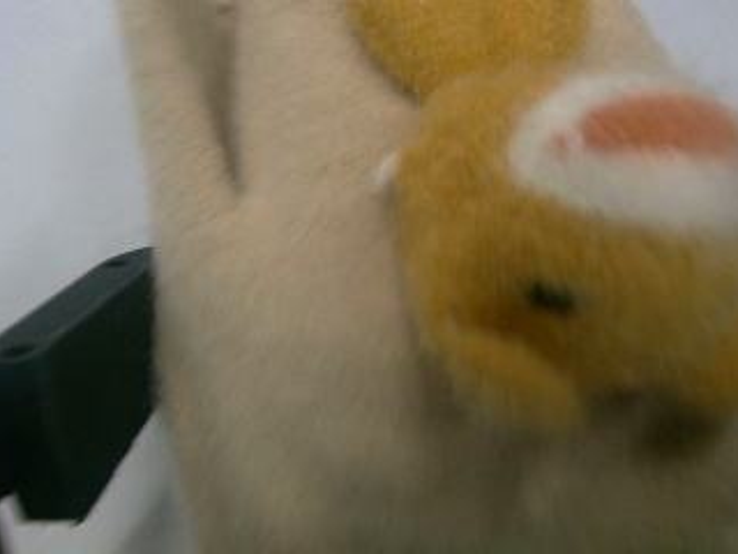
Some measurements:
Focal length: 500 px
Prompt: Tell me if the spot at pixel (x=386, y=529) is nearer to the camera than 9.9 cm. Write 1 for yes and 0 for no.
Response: 1

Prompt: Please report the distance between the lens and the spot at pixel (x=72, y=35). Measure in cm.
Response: 13.0 cm

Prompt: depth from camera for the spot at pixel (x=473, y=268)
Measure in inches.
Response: 2.7 in

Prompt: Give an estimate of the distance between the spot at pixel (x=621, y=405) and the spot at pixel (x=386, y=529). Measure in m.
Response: 0.038 m

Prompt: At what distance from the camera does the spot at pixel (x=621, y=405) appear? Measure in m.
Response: 0.067 m

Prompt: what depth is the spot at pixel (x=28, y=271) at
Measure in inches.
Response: 4.4 in

